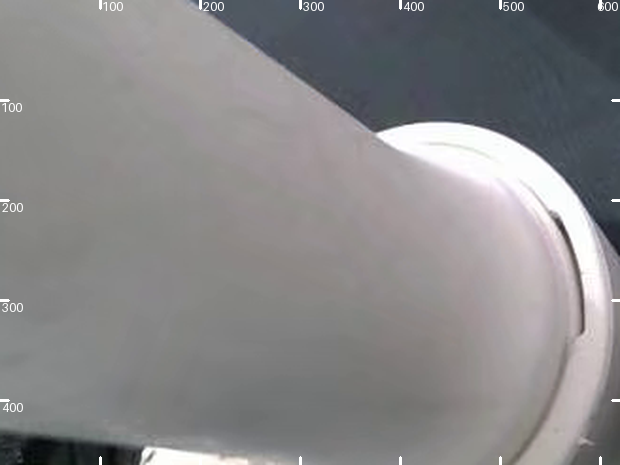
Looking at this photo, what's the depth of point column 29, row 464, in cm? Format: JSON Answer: {"answer_cm": 6.8}
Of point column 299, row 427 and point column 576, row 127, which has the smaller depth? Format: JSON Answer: {"answer": "point column 299, row 427"}
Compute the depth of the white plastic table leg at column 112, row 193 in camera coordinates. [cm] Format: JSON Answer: {"answer_cm": 5.5}
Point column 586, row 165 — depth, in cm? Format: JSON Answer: {"answer_cm": 13.1}
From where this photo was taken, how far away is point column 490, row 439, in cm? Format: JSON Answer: {"answer_cm": 7.7}
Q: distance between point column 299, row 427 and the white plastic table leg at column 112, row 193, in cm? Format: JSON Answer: {"answer_cm": 2.7}
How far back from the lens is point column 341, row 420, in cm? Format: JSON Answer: {"answer_cm": 6.9}
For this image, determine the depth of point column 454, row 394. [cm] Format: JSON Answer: {"answer_cm": 7.3}
